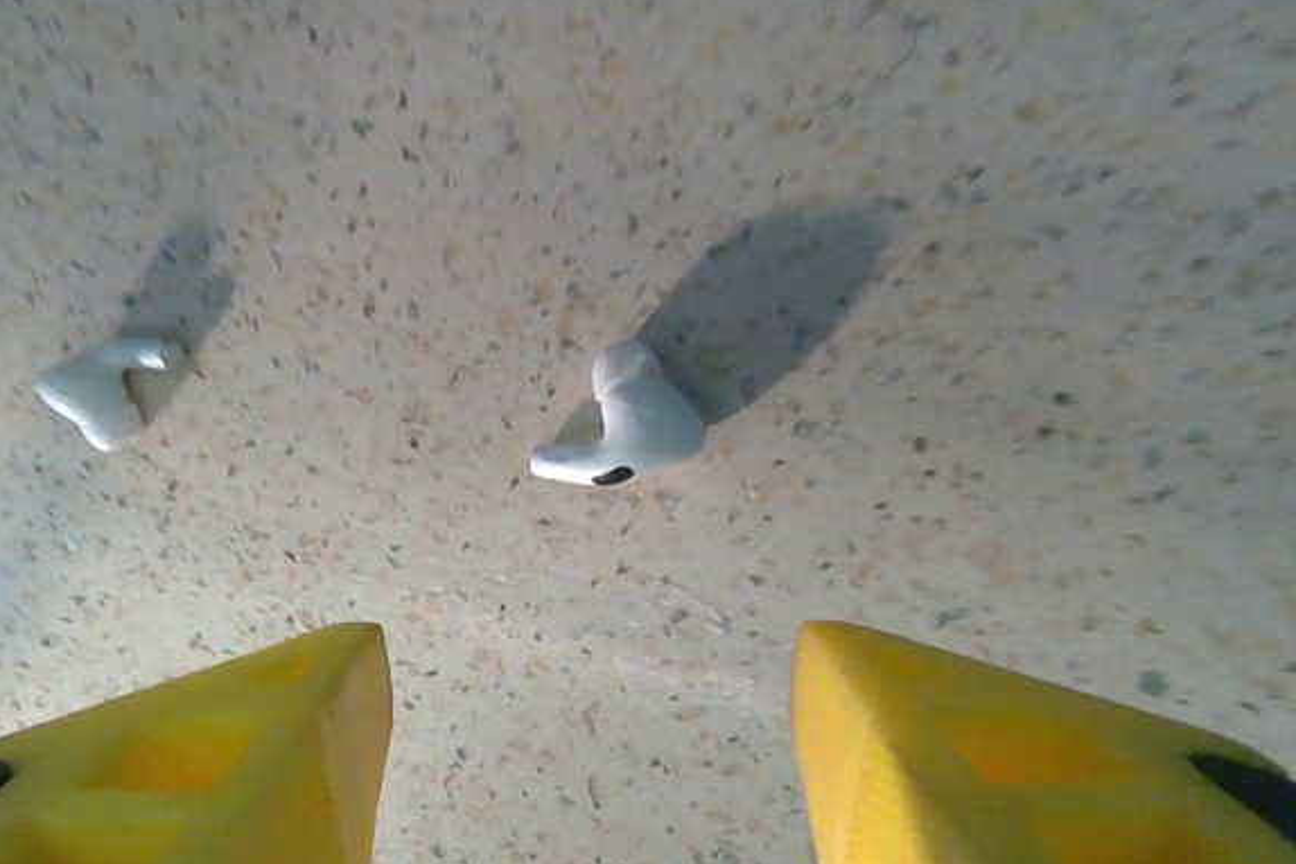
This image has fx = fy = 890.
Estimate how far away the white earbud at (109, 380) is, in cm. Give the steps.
Physical size ≈ 2.3 cm
Opposite edges: (73, 421), (147, 339)
Size in pixels = √((147 - 73)² + (421 - 339)²) = 110 px
Depth = focal length × physical size / size in pixels = 890 × 2.3 / 110 = 18.6 cm
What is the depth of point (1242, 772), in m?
0.061
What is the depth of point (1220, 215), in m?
0.120
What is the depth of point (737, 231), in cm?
14.4
